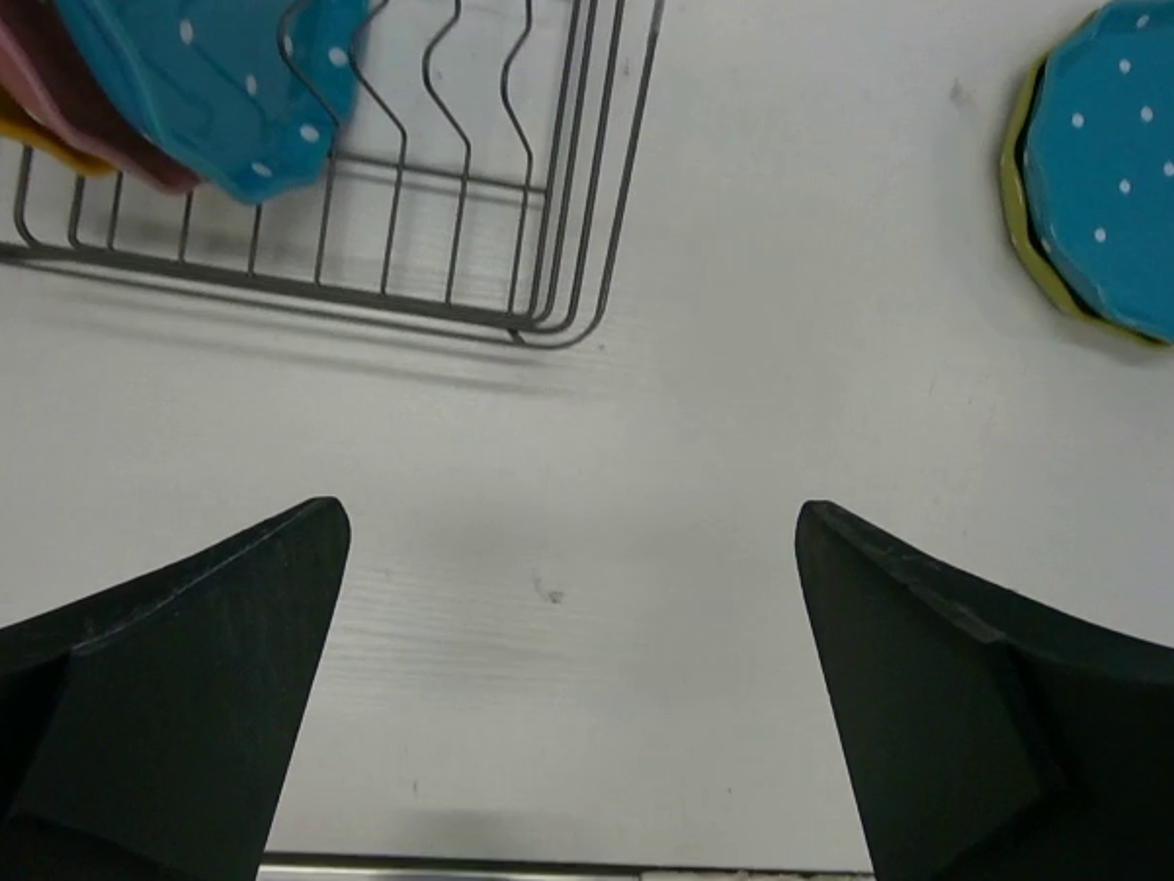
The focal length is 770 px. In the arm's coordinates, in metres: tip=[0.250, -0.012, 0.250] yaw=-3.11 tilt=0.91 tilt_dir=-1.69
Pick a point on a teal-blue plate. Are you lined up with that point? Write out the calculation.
Teal-blue plate: pixel (208, 43)
Going straight down, the gripper lands at: (499, 463)
Error right in the image: about -0.110 m
Error up in the image: about 0.153 m
Image right, in the arm's axes = (cos(yaw), sin(yaw)) = (cos(-3.11), sin(-3.11)) = (-1.000, -0.032)
Image up, in the arm's axes = (-sin(yaw), cos(yaw)) = (0.032, -1.000)
Move = error right * image right + error up * image up = -0.110 * (-1.000, -0.032) + 0.153 * (0.032, -1.000) = (0.115, -0.149) m
New position = tip + move = (0.250, -0.012) + (0.115, -0.149) = (0.365, -0.161) m
Length of the move = sqrt(0.115^2 + (-0.149)^2) = 0.188 m
Lined up (within 0.02 m)? 0.188 >= 0.02, so no
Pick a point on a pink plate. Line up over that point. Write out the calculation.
Pink plate: pixel (61, 108)
Going straight down, the gripper lands at: (499, 463)
Error right in the image: about -0.145 m
Error up in the image: about 0.116 m
Image right, in the arm's axes = (cos(yaw), sin(yaw)) = (cos(-3.11), sin(-3.11)) = (-1.000, -0.032)
Image up, in the arm's axes = (-sin(yaw), cos(yaw)) = (0.032, -1.000)
Move = error right * image right + error up * image up = -0.145 * (-1.000, -0.032) + 0.116 * (0.032, -1.000) = (0.149, -0.111) m
New position = tip + move = (0.250, -0.012) + (0.149, -0.111) = (0.399, -0.123) m
Length of the move = sqrt(0.149^2 + (-0.111)^2) = 0.186 m
Lined up already (within 0.02 m)? 0.186 >= 0.02, so no
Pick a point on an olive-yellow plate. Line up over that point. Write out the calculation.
Olive-yellow plate: pixel (1014, 192)
Going straight down, the gripper lands at: (499, 463)
Error right in the image: about 0.269 m
Error up in the image: about 0.146 m
Image right, in the arm's axes = (cos(yaw), sin(yaw)) = (cos(-3.11), sin(-3.11)) = (-1.000, -0.032)
Image up, in the arm's axes = (-sin(yaw), cos(yaw)) = (0.032, -1.000)
Move = error right * image right + error up * image up = 0.269 * (-1.000, -0.032) + 0.146 * (0.032, -1.000) = (-0.264, -0.155) m
New position = tip + move = (0.250, -0.012) + (-0.264, -0.155) = (-0.014, -0.167) m
Length of the move = sqrt((-0.264)^2 + (-0.155)^2) = 0.306 m
Lined up already (within 0.02 m)? 0.306 >= 0.02, so no
